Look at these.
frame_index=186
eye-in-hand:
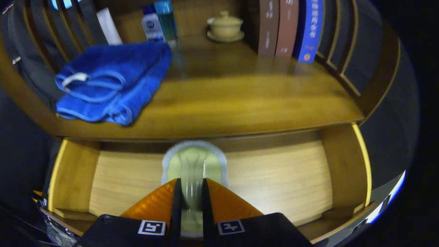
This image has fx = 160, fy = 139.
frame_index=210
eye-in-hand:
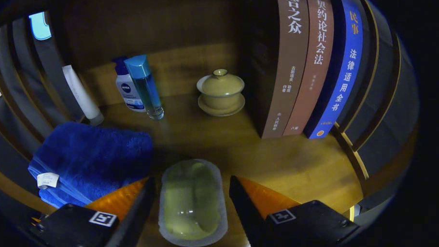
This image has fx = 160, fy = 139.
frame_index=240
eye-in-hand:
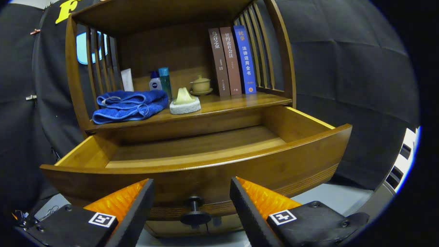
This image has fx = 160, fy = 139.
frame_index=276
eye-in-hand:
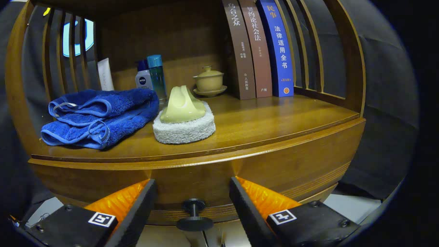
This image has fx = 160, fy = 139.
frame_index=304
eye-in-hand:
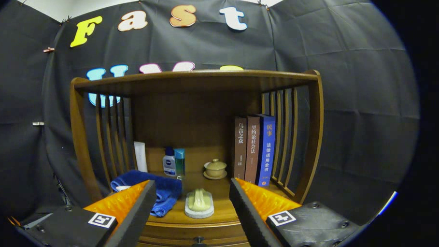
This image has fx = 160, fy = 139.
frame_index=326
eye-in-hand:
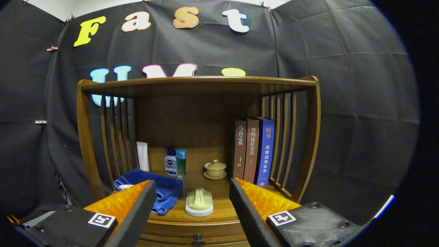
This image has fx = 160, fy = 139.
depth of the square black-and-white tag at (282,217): 0.069 metres
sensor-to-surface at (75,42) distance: 0.699 metres
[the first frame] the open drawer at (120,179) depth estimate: 0.249 metres
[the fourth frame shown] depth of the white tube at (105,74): 0.324 metres
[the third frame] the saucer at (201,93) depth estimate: 0.570 metres
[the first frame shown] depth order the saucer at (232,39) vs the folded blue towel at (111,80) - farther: the saucer
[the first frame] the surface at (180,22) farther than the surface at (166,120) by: 0.140 metres
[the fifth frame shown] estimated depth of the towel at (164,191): 0.371 metres
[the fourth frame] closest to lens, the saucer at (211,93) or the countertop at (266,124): the countertop
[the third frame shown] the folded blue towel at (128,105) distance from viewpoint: 0.348 metres
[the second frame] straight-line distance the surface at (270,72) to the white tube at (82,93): 0.332 metres
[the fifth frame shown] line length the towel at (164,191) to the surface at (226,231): 0.204 metres
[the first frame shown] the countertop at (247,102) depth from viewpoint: 0.209 metres
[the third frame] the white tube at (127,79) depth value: 0.511 metres
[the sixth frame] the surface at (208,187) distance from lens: 0.516 metres
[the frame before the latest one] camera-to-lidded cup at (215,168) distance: 0.545 metres
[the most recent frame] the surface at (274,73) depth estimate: 1.082 metres
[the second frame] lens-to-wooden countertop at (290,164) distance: 0.209 metres
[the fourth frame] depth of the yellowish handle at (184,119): 0.169 metres
